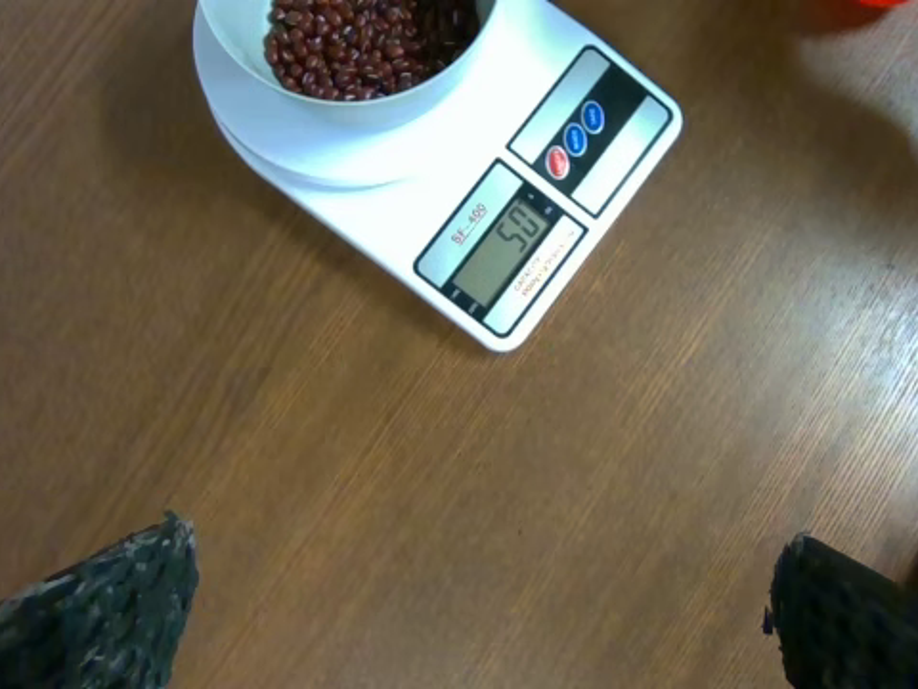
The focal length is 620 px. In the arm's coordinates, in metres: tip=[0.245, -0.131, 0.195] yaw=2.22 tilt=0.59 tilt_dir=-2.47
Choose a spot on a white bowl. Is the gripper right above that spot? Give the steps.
White bowl: at (402, 111)
Spot straight below the gripper: (499, 472)
Error right in the picture ~ -0.040 m
Error up in the picture ~ 0.149 m
Picture right, in the arm's axes = (cos(yaw), sin(yaw)) = (cos(2.22), sin(2.22)) = (-0.605, 0.797)
Picture up, in the arm's axes = (-sin(yaw), cos(yaw)) = (-0.797, -0.605)
Move = error right * picture right + error up * picture up = -0.040 * (-0.605, 0.797) + 0.149 * (-0.797, -0.605) = (-0.095, -0.122) m
New position = tip + move = (0.245, -0.131) + (-0.095, -0.122) = (0.150, -0.253) m
Length of the move = sqrt((-0.095)**2 + (-0.122)**2) = 0.155 m
Lined up (within 0.02 m)? 0.155 >= 0.02, so no
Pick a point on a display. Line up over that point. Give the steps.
Display: at (517, 232)
Spot straight below the gripper: (499, 472)
Error right in the picture ~ 0.008 m
Error up in the picture ~ 0.113 m
Picture right, in the arm's axes = (cos(yaw), sin(yaw)) = (cos(2.22), sin(2.22)) = (-0.605, 0.797)
Picture up, in the arm's axes = (-sin(yaw), cos(yaw)) = (-0.797, -0.605)
Move = error right * picture right + error up * picture up = 0.008 * (-0.605, 0.797) + 0.113 * (-0.797, -0.605) = (-0.095, -0.062) m
New position = tip + move = (0.245, -0.131) + (-0.095, -0.062) = (0.150, -0.193) m
Length of the move = sqrt((-0.095)**2 + (-0.062)**2) = 0.113 m
Lined up before the move (within 0.02 m)? 0.113 >= 0.02, so no
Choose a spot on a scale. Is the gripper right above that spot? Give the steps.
Scale: at (475, 194)
Spot straight below the gripper: (499, 472)
Error right in the picture ~ -0.012 m
Error up in the picture ~ 0.130 m
Picture right, in the arm's axes = (cos(yaw), sin(yaw)) = (cos(2.22), sin(2.22)) = (-0.605, 0.797)
Picture up, in the arm's axes = (-sin(yaw), cos(yaw)) = (-0.797, -0.605)
Move = error right * picture right + error up * picture up = -0.012 * (-0.605, 0.797) + 0.130 * (-0.797, -0.605) = (-0.096, -0.088) m
New position = tip + move = (0.245, -0.131) + (-0.096, -0.088) = (0.149, -0.219) m
Length of the move = sqrt((-0.096)**2 + (-0.088)**2) = 0.130 m
Lined up (within 0.02 m)? 0.130 >= 0.02, so no
